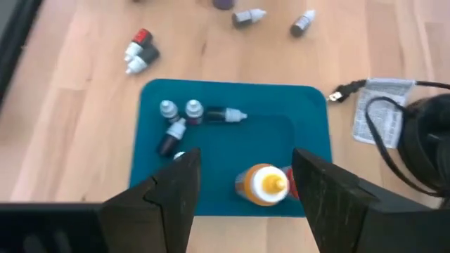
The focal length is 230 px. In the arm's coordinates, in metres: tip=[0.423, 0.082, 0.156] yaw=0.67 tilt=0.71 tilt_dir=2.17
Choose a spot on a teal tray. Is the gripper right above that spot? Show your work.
Teal tray: pixel (232, 152)
Spot straight below the gripper: (227, 191)
Offset right in the picture ~ 0.005 m
Offset up in the picture ~ 0.045 m
Picture right, in the arm's axes = (cos(yaw), sin(yaw)) = (cos(0.67), sin(0.67)) = (0.784, 0.621)
Picture up, in the arm's axes = (-sin(yaw), cos(yaw)) = (-0.621, 0.784)
Move = offset right * picture right + offset up * picture up = 0.005 * (0.784, 0.621) + 0.045 * (-0.621, 0.784) = (-0.024, 0.038) m
Goal = tip + move = (0.423, 0.082) + (-0.024, 0.038) = (0.399, 0.120) m
Length of the move = sqrt((-0.024)**2 + 0.038**2) = 0.045 m
Lined up (within 0.02 m)? 0.045 >= 0.02, so no
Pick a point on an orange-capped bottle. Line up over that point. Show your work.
Orange-capped bottle: pixel (261, 184)
Spot straight below the gripper: (227, 191)
Offset right in the picture ~ 0.020 m
Offset up in the picture ~ -0.001 m
Picture right, in the arm's axes = (cos(yaw), sin(yaw)) = (cos(0.67), sin(0.67)) = (0.784, 0.621)
Picture up, in the arm's axes = (-sin(yaw), cos(yaw)) = (-0.621, 0.784)
Move = offset right * picture right + offset up * picture up = 0.020 * (0.784, 0.621) + (-0.001) * (-0.621, 0.784) = (0.016, 0.012) m
Goal = tip + move = (0.423, 0.082) + (0.016, 0.012) = (0.439, 0.094) m
Length of the move = sqrt(0.016**2 + 0.012**2) = 0.02000 m
Lined up already (within 0.02 m)? 0.02000 >= 0.02, so no
